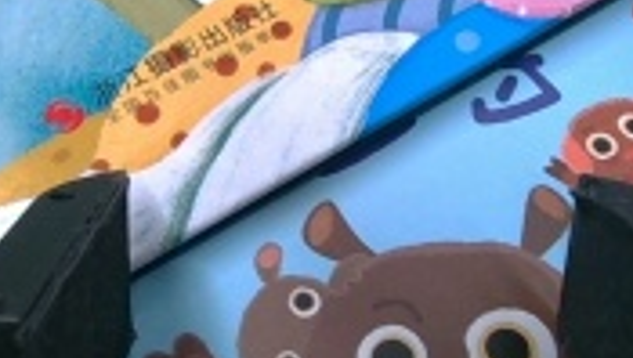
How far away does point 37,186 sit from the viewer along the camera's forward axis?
9.5cm

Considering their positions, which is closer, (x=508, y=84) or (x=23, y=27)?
(x=23, y=27)

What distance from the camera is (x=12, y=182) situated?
95mm

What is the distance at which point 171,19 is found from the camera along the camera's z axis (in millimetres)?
107

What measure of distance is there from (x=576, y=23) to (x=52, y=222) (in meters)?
0.096

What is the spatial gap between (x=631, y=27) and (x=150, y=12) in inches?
3.19

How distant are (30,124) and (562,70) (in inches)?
3.28

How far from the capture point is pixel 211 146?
0.100 metres

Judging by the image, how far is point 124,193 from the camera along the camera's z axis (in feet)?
0.293

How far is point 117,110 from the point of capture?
0.101 metres

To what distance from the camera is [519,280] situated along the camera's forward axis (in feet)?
0.365

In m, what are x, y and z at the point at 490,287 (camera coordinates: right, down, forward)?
(0.024, 0.015, 0.110)

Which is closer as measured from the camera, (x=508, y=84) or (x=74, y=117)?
(x=74, y=117)

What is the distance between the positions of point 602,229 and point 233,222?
0.048m

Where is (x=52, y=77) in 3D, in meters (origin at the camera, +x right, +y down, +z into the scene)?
(-0.034, -0.013, 0.100)

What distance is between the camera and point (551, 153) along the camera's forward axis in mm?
122

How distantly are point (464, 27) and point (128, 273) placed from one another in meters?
0.067

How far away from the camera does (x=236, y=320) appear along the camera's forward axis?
10.6 centimetres

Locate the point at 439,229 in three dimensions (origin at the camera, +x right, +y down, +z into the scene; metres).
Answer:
(0.017, 0.007, 0.115)

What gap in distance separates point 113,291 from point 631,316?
0.173 feet
